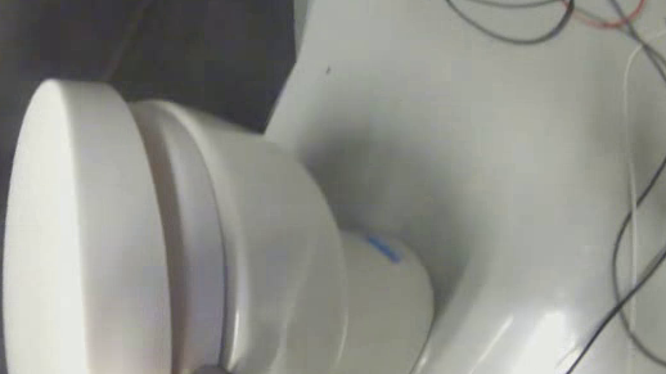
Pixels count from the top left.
> Say how far the spot at pixel (502,55) is from the pale floor near (475,158).
0.127 meters or so.
> At what distance from the camera does the spot at pixel (365,37) appear?
Its depth is about 0.512 meters.
> Guess how far the pale floor near (475,158) is from the lens.
The depth is 0.402 meters.
> In this picture, how far from the camera is the spot at pixel (400,53)?
Around 0.476 meters.
> Answer this for the image: the spot at pixel (91,25) closer to the camera than the spot at pixel (482,337)?
Nope
> what is distance of the spot at pixel (392,10) to the camera
Roughly 0.488 meters from the viewpoint.
> Depth of the spot at pixel (502,55) from the viewer?
0.393 meters from the camera.
